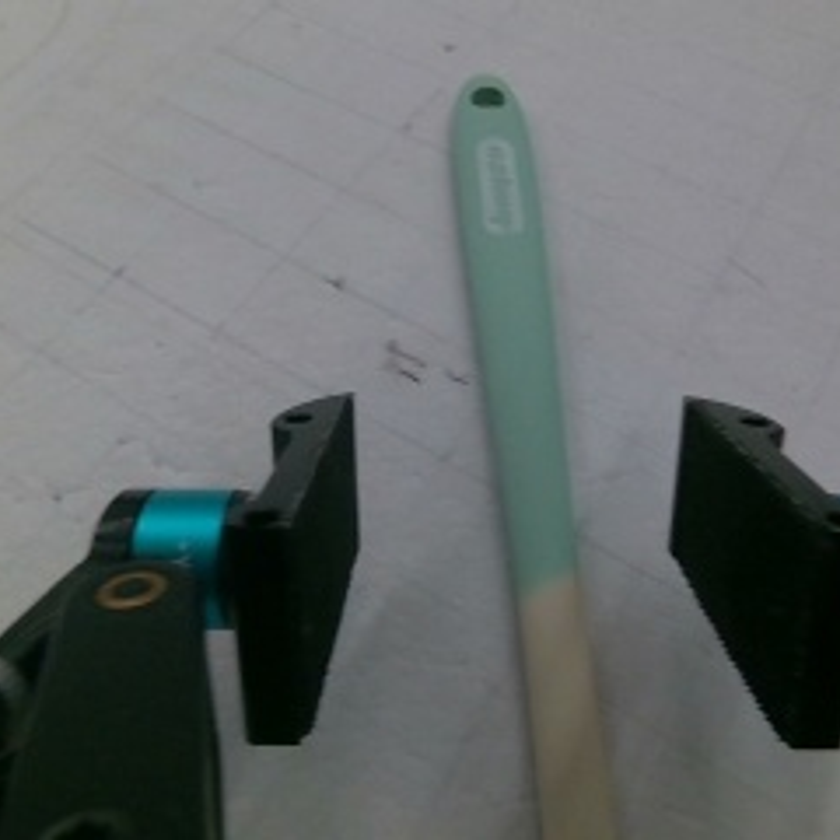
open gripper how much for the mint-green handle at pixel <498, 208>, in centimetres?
1.3 centimetres
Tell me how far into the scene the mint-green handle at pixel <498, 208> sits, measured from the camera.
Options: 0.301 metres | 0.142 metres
0.142 metres
